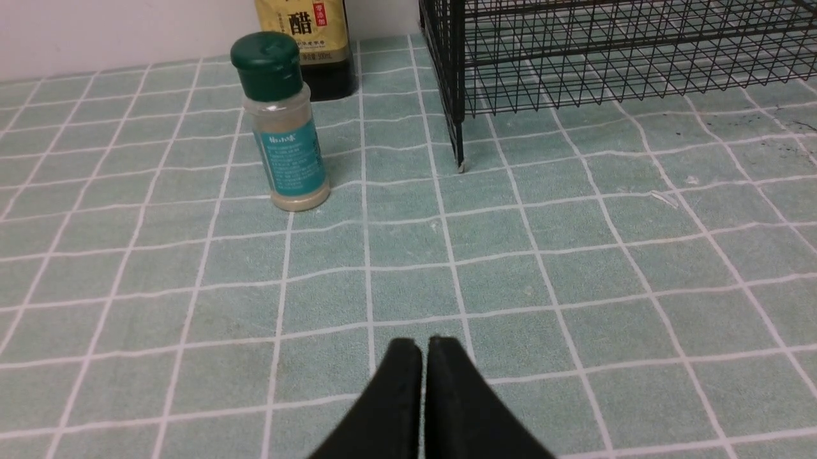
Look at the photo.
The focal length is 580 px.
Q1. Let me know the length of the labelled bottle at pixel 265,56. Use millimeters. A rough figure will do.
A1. 108 mm.

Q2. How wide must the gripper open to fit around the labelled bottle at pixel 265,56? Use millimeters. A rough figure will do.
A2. 34 mm.

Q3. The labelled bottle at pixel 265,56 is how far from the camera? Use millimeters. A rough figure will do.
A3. 303 mm.

